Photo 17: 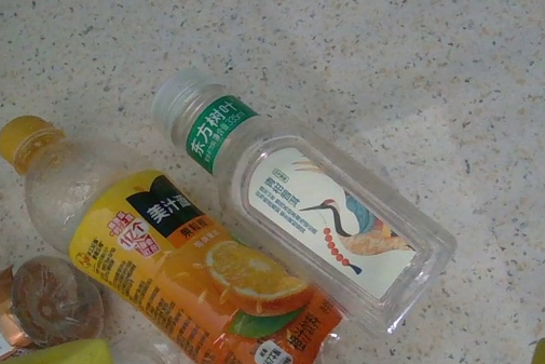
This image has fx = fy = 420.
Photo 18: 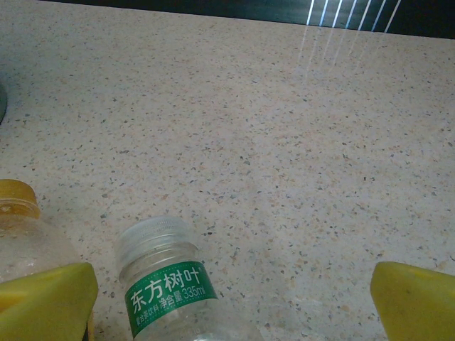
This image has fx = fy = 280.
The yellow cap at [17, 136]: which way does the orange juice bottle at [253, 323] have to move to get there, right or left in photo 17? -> left
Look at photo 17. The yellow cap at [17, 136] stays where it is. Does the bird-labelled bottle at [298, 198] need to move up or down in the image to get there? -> up
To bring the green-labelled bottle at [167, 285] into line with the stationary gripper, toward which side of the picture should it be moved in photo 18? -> right
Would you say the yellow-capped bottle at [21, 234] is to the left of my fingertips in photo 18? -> yep
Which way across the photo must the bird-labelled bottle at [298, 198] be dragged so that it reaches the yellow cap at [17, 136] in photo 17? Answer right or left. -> left
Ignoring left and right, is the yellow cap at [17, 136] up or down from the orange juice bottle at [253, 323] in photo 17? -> up
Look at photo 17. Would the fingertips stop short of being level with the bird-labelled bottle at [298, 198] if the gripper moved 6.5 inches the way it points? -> nope
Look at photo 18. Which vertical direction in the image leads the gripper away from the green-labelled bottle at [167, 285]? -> up
